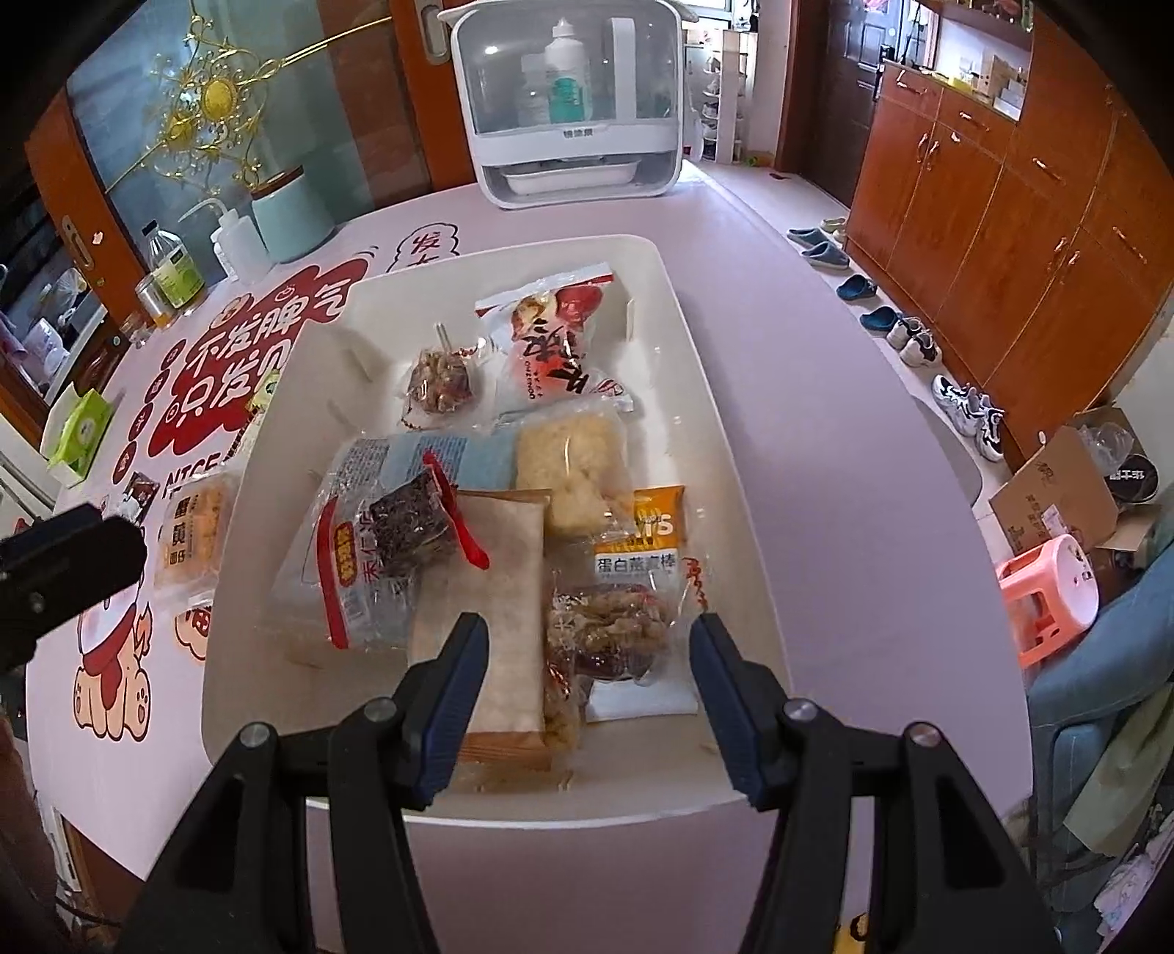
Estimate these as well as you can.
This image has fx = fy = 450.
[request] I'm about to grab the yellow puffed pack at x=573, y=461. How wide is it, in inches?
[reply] about 2.4in
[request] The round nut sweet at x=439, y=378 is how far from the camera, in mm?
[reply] about 288mm
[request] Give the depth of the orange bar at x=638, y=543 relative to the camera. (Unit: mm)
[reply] about 223mm
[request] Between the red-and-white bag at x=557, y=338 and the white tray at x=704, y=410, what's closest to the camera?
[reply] the white tray
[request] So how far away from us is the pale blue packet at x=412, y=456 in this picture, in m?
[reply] about 0.240m
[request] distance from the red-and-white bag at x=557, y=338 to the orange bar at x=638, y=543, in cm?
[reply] about 12.8cm
